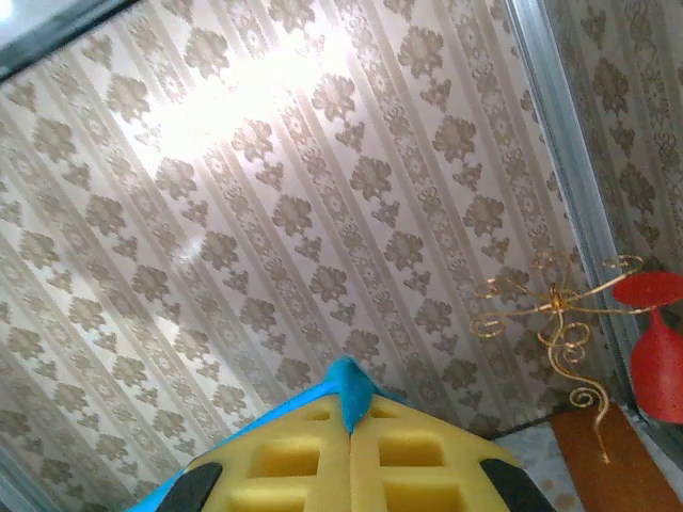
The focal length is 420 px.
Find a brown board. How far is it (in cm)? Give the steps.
Pixel: (597, 448)
Opposite edges: (573, 481), (647, 450)
Size in the image = √((647 − 573)² + (481 − 450)²) = 80 px
Physical size ≈ 12.2 cm
Distance = focal length × physical size / size in the image = 420 × 12.2 / 80 = 64.0 cm
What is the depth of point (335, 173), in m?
0.659
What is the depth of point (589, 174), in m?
0.621
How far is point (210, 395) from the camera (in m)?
0.801
